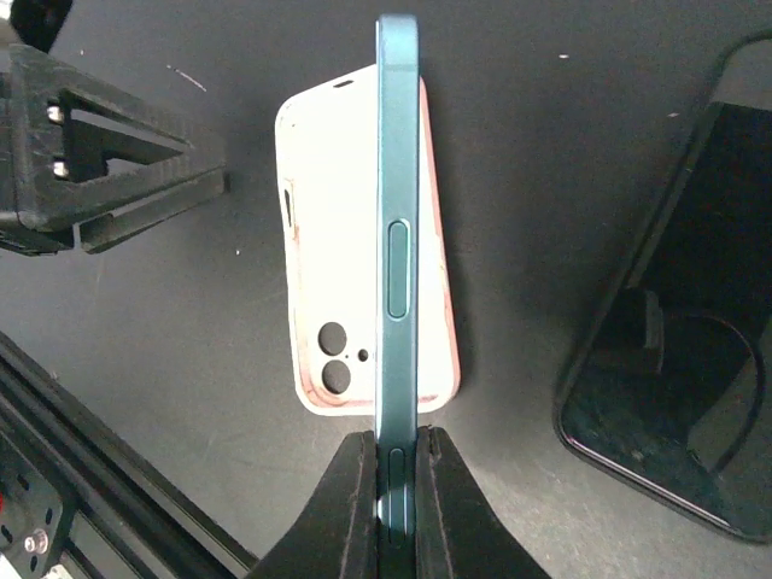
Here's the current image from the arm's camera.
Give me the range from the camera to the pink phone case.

228 millimetres

